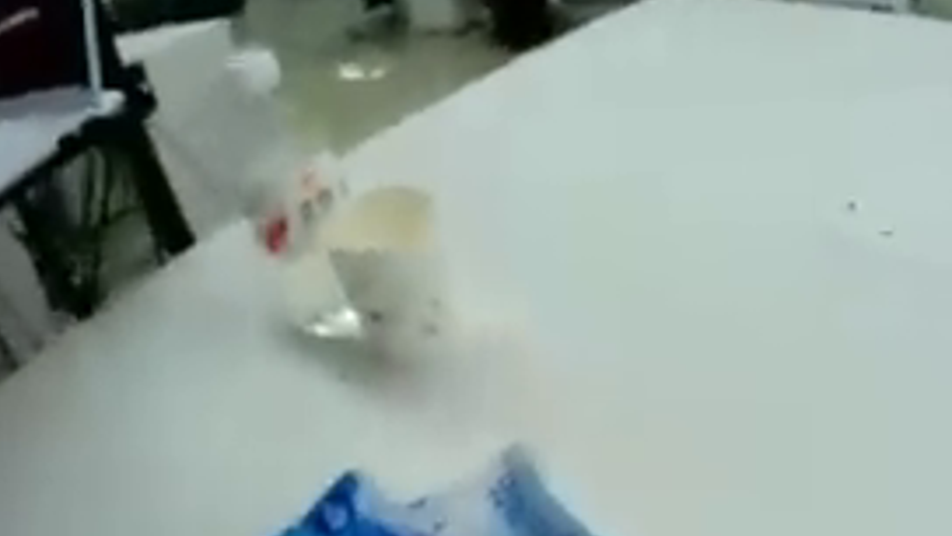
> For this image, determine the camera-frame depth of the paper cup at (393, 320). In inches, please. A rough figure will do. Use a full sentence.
The range from the camera to the paper cup at (393, 320) is 16 inches.
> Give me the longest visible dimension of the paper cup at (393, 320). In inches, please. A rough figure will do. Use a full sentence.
The span of the paper cup at (393, 320) along its longest direction is 4 inches.
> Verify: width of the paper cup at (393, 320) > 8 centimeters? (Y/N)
N
